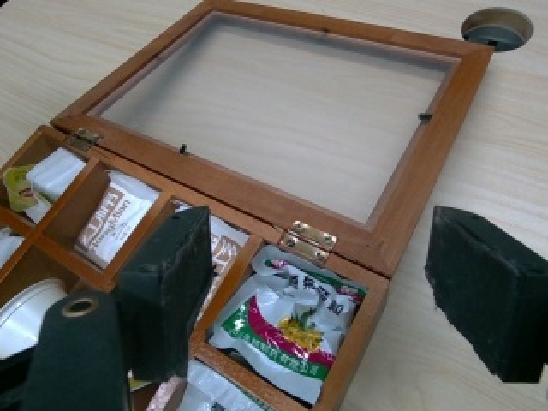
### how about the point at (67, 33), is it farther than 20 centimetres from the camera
Yes.

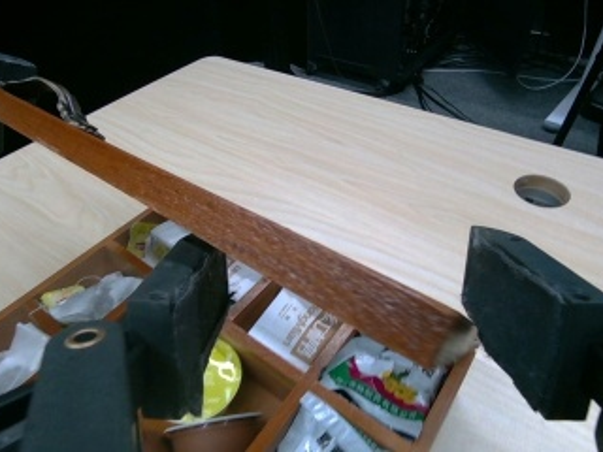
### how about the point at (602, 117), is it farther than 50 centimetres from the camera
Yes.

